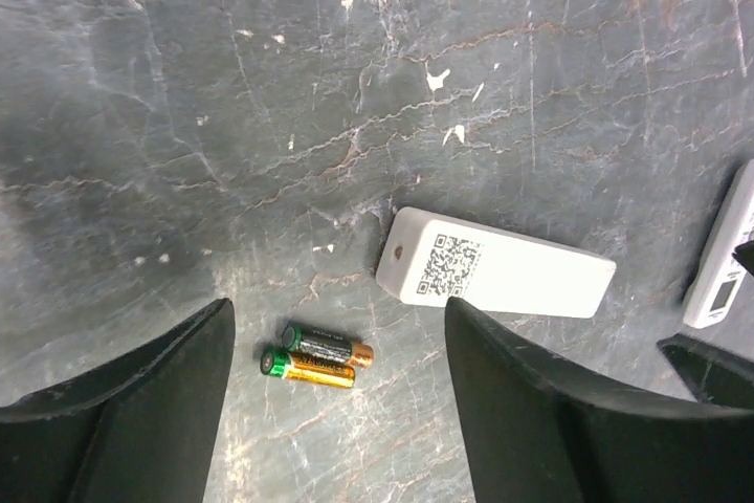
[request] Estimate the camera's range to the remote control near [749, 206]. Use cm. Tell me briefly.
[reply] Close to 31.7 cm.
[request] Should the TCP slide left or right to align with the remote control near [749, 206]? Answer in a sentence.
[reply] That's right.
